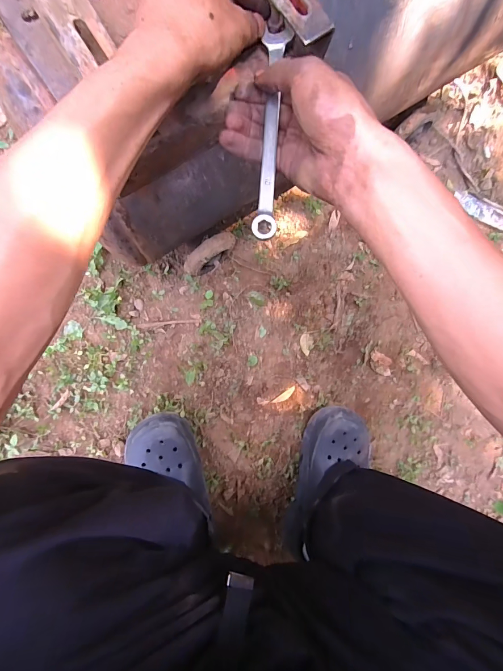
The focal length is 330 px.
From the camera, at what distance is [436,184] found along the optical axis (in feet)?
0.675

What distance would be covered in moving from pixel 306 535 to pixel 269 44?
1.937ft

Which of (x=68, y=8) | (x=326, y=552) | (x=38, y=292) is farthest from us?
(x=326, y=552)

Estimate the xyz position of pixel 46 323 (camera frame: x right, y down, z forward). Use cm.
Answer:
(-11.0, -0.6, 17.6)

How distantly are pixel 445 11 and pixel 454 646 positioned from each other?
22.43 inches

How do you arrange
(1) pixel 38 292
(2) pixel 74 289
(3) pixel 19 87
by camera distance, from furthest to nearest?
(3) pixel 19 87
(2) pixel 74 289
(1) pixel 38 292

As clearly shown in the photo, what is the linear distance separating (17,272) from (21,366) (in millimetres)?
51

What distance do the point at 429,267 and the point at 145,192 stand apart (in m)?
0.254

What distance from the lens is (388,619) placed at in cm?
27.0

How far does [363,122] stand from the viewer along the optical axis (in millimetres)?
209

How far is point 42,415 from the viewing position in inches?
21.58

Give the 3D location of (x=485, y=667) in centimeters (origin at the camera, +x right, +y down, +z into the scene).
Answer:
(13.8, 19.6, 19.4)

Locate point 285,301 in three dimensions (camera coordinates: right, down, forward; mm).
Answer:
(62, -63, 599)

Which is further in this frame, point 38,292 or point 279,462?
point 279,462

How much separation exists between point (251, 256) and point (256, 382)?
22.7 cm

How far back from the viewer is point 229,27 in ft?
0.679

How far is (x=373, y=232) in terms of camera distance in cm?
23.1

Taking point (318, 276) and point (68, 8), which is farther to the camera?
point (318, 276)

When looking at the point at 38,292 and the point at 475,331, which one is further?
the point at 475,331

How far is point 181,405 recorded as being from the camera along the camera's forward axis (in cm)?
56.4

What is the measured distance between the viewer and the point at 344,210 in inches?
9.45

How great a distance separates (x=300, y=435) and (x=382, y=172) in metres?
0.488

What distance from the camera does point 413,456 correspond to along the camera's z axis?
2.117 feet
